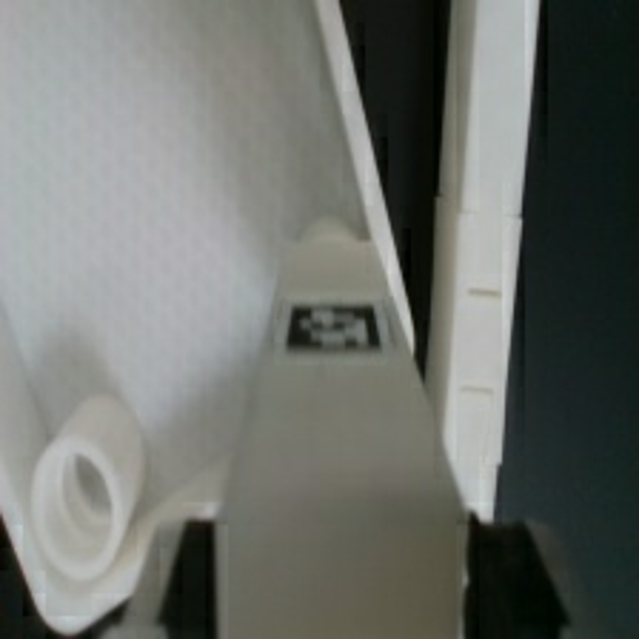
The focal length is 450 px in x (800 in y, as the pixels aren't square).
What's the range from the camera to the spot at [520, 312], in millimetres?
189
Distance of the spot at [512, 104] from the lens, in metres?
0.149
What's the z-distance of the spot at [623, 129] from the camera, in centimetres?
18.1
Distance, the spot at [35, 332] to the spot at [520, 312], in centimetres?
19.9
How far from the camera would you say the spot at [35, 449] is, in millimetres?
185
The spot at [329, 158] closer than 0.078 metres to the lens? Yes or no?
No
